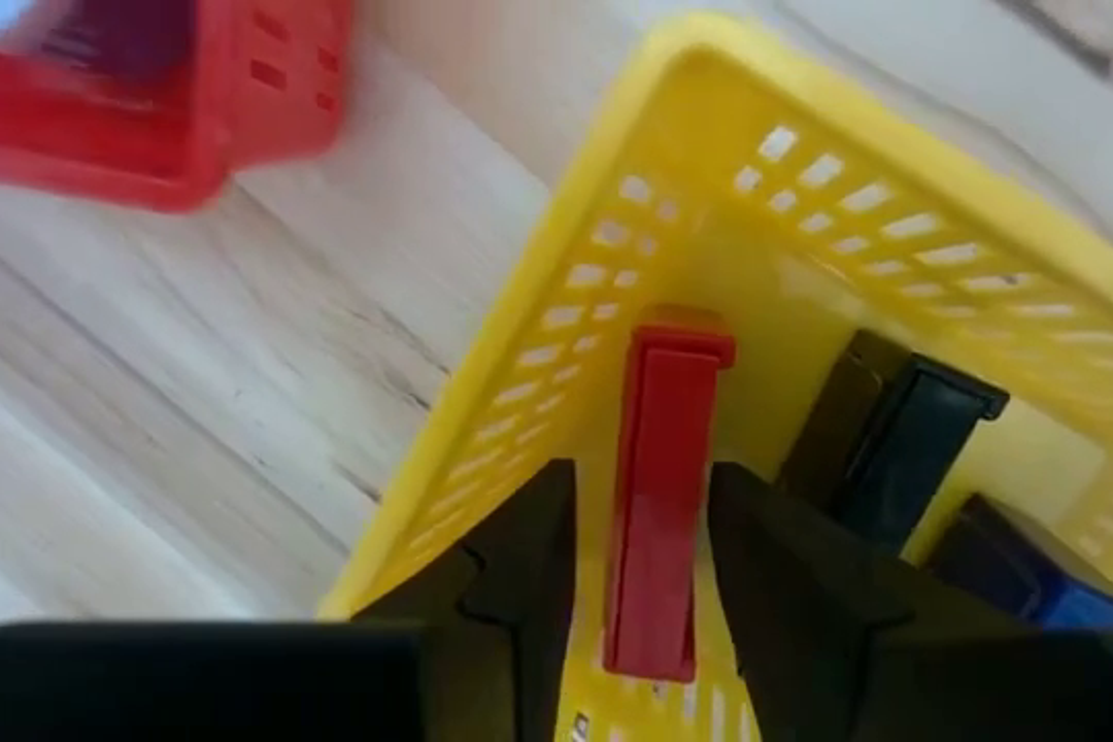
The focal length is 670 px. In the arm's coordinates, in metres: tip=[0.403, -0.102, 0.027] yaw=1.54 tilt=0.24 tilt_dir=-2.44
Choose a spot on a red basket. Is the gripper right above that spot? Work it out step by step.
Red basket: pixel (34, 124)
Going straight down, the gripper lands at: (647, 487)
Error right in the image ~ -0.098 m
Error up in the image ~ 0.058 m
Image right, in the arm's axes = (cos(yaw), sin(yaw)) = (cos(1.54), sin(1.54)) = (0.031, 1.000)
Image up, in the arm's axes = (-sin(yaw), cos(yaw)) = (-1.000, 0.031)
Move = error right * image right + error up * image up = -0.098 * (0.031, 1.000) + 0.058 * (-1.000, 0.031) = (-0.061, -0.096) m
Target = tip + move = (0.403, -0.102) + (-0.061, -0.096) = (0.342, -0.198) m
Length of the move = sqrt((-0.061)**2 + (-0.096)**2) = 0.114 m
Lined up (within 0.02 m)? 0.114 >= 0.02, so no
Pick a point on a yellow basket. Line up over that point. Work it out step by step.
Yellow basket: pixel (761, 205)
Going straight down, the gripper lands at: (647, 487)
Error right in the image ~ 0.019 m
Error up in the image ~ 0.047 m
Image right, in the arm's axes = (cos(yaw), sin(yaw)) = (cos(1.54), sin(1.54)) = (0.031, 1.000)
Image up, in the arm's axes = (-sin(yaw), cos(yaw)) = (-1.000, 0.031)
Move = error right * image right + error up * image up = 0.019 * (0.031, 1.000) + 0.047 * (-1.000, 0.031) = (-0.046, 0.020) m
Target = tip + move = (0.403, -0.102) + (-0.046, 0.020) = (0.357, -0.082) m
Length of the move = sqrt((-0.046)**2 + 0.020**2) = 0.050 m
Lined up already (within 0.02 m)? 0.050 >= 0.02, so no
